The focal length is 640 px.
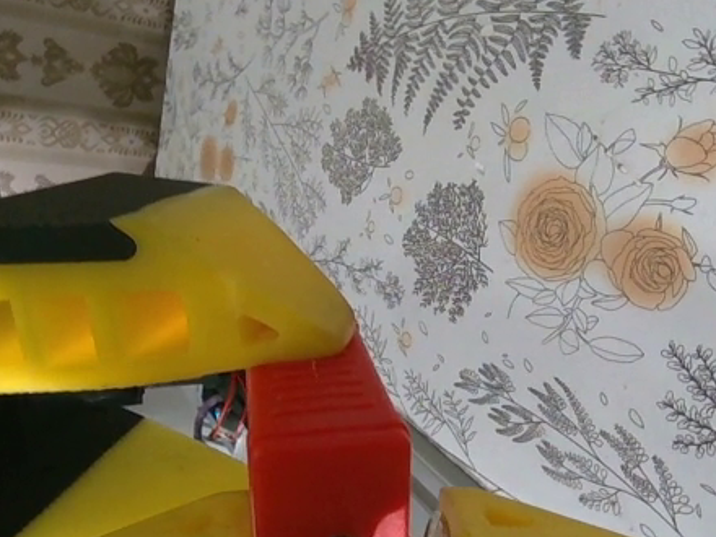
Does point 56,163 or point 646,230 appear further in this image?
point 56,163

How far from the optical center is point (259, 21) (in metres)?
0.454

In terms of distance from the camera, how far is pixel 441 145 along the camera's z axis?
0.294 metres

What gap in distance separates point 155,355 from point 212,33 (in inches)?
19.37

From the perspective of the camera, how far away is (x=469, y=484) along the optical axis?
27.7cm

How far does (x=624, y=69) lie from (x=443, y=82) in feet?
0.304

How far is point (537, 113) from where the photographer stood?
0.815 ft

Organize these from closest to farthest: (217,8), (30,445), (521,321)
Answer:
(30,445) → (521,321) → (217,8)

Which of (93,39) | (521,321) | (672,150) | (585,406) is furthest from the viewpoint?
(93,39)

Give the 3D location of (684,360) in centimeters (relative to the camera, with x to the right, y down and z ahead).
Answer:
(10.2, 2.9, 20.0)

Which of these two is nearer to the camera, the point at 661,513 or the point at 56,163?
the point at 661,513

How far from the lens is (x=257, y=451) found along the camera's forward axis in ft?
0.249

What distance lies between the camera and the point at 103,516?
115mm

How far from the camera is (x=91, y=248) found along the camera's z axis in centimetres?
8.8

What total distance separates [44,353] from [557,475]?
0.658 ft

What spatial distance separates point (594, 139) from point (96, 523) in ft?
0.647

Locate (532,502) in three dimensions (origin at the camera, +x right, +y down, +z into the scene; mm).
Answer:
(68, 91, 247)

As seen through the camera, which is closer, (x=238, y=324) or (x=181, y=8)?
(x=238, y=324)

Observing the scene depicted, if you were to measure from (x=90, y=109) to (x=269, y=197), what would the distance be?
35.0 cm

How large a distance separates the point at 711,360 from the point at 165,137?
1.824 ft

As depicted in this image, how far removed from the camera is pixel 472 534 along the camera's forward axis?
0.075 m

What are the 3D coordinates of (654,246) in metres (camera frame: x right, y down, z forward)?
(0.097, -0.007, 0.209)

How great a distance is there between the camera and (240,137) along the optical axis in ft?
1.575
